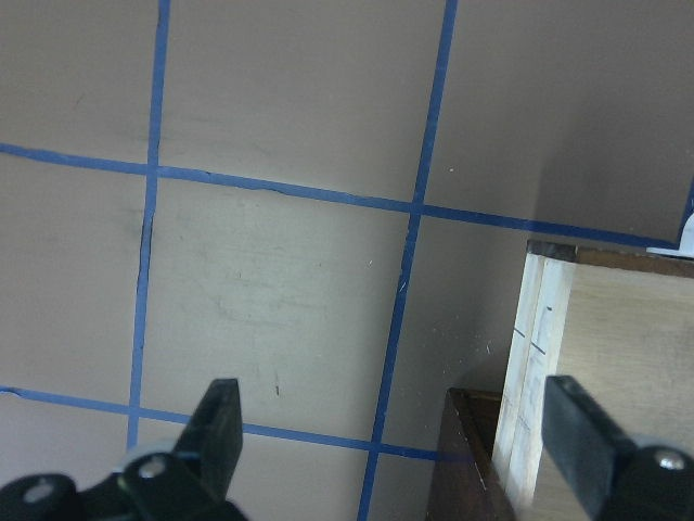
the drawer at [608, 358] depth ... 321 millimetres
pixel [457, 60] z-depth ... 432 millimetres
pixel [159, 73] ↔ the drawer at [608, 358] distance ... 417 millimetres
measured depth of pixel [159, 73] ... 439 millimetres
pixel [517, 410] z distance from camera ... 336 millimetres
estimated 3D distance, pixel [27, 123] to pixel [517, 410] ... 471 millimetres
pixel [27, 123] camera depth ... 449 millimetres
